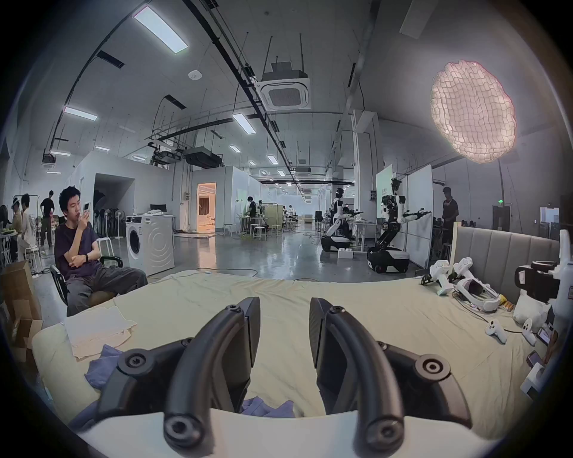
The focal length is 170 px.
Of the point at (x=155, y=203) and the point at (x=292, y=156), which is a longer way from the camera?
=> The point at (x=292, y=156)
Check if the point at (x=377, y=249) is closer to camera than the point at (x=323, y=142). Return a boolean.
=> True
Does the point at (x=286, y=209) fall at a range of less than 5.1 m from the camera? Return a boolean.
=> False
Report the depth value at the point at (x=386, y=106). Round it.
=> 4.2 m
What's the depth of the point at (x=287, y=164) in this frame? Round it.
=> 7.4 m
